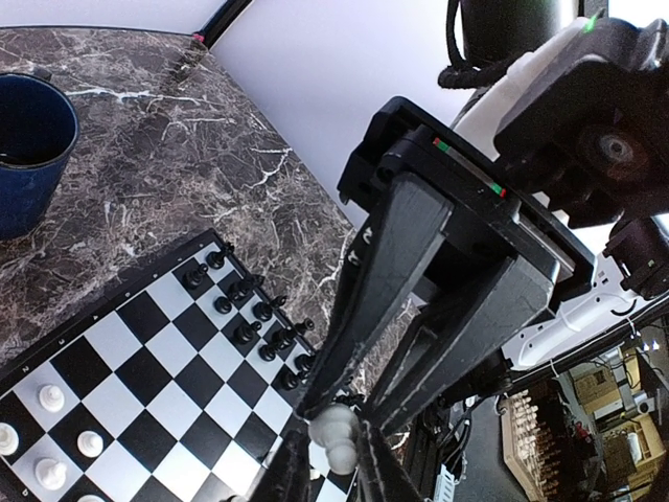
The additional distance from the camera to the spot at (261, 319), beyond the spot at (114, 228), is 0.053 m.
The range from the camera to the spot at (70, 318) is 0.193 m.
As far as I can tell, the spot at (338, 400) is 0.335 m from the camera.
Comparing how far the spot at (551, 31) and the spot at (183, 391) are from the camera, the farther is the spot at (183, 391).
The distance between the lens and the spot at (538, 32) is 0.109 m.
The vector from the spot at (261, 319) to the spot at (183, 391) has a length of 0.109 m.
